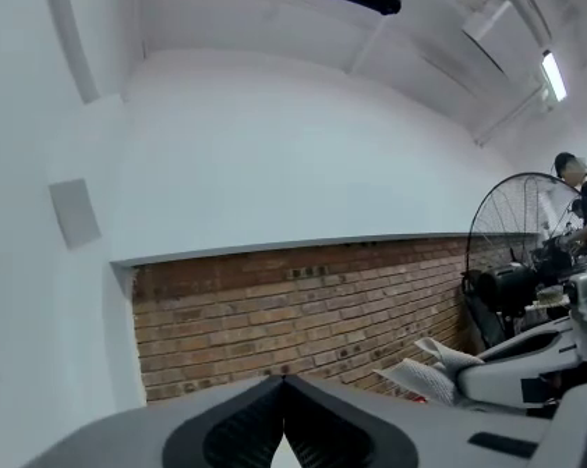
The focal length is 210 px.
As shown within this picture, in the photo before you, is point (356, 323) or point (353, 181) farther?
point (353, 181)

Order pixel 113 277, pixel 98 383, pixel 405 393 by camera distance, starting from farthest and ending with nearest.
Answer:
1. pixel 405 393
2. pixel 113 277
3. pixel 98 383

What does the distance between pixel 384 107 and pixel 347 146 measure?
86.7 cm

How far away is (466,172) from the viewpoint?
1834 millimetres

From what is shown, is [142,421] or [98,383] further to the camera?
[98,383]

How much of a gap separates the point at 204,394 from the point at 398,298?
4.025 ft

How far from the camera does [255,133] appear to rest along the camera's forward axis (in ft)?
3.40

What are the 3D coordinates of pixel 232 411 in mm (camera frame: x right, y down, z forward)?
(-22, 64, 57)

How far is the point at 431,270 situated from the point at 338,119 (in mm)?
1162

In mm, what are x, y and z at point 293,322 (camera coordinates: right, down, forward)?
(2, 384, 855)

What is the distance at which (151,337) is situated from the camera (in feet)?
2.15

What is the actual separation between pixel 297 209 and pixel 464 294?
1.25 metres

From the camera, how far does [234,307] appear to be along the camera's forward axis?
2.662ft

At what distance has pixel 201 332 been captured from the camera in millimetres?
726

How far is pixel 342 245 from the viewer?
1102 mm

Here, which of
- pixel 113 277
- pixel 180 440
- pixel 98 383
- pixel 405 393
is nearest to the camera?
pixel 180 440

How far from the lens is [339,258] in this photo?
41.98 inches

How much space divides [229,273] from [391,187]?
102.5 cm

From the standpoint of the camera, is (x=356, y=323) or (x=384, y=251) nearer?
(x=356, y=323)

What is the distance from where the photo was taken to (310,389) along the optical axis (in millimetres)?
77

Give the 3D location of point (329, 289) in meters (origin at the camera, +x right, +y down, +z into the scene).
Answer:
(0.177, 0.261, 0.976)

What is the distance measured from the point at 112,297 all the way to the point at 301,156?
1.03 meters

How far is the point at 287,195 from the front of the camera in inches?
36.79
